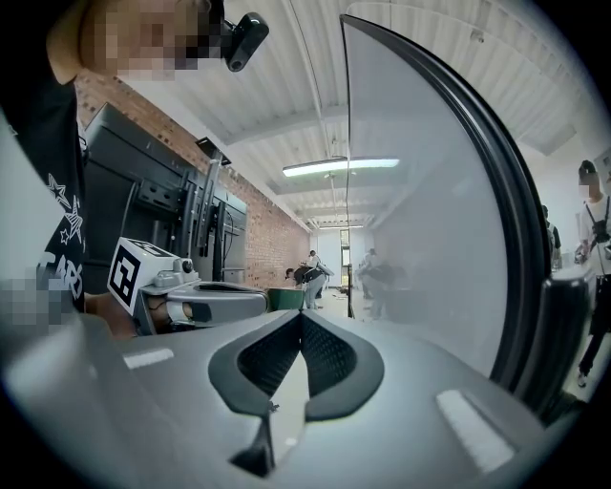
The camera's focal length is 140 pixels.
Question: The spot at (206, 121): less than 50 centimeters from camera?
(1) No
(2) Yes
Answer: 1

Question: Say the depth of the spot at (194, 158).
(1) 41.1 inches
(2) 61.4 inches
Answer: 1

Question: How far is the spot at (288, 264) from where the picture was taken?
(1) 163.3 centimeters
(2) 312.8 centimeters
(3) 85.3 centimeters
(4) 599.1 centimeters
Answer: 2

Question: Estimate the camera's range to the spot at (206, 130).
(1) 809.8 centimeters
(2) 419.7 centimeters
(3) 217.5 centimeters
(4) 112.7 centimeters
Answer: 4

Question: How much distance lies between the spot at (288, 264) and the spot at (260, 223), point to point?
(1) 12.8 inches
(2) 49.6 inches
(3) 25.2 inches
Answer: 2

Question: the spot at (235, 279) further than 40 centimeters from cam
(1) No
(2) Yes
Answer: 2

